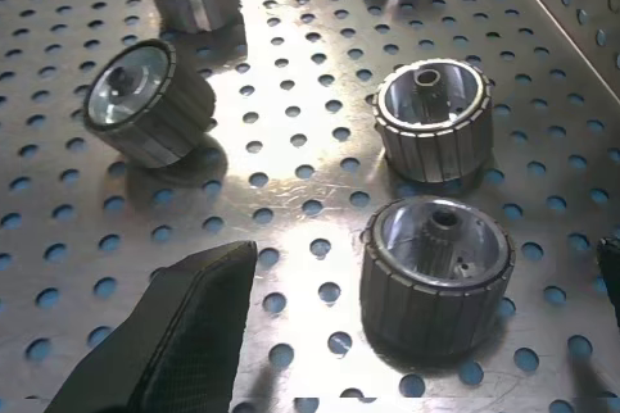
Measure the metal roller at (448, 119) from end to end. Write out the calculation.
Physical span ≈ 3.7 cm
Edge pixels: (377, 129), (492, 113)
Span in pixels = √((492 − 377)² + (129 − 113)²) = 116 px
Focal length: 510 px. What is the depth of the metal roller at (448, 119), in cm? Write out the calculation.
Distance = focal length × physical span / span in pixels = 510 × 3.7 / 116 = 16.3 cm
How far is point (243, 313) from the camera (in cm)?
9.7
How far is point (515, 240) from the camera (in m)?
0.147
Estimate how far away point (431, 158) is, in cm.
15.7
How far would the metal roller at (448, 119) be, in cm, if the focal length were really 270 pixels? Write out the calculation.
Distance = focal length × physical span / span in pixels = 270 × 3.7 / 116 = 8.6 cm
